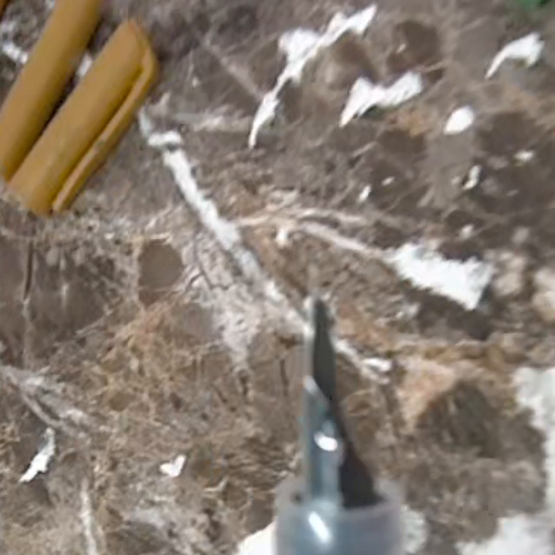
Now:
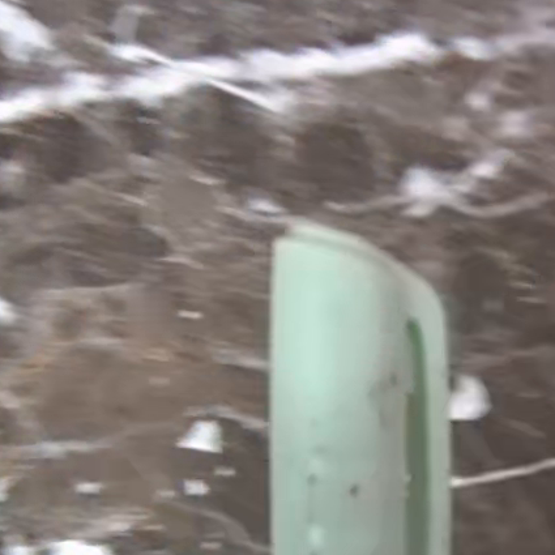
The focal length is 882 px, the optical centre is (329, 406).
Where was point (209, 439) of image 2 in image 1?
out of view
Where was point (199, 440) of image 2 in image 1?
out of view
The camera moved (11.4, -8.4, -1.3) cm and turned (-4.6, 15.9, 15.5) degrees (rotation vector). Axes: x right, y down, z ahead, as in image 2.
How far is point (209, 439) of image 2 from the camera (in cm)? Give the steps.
Match in image 1: out of view, so can't triangulate
Depth by eye ≈ 17.5 cm
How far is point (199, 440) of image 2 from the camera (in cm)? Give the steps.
Match in image 1: out of view, so can't triangulate
Depth by eye ≈ 17.6 cm
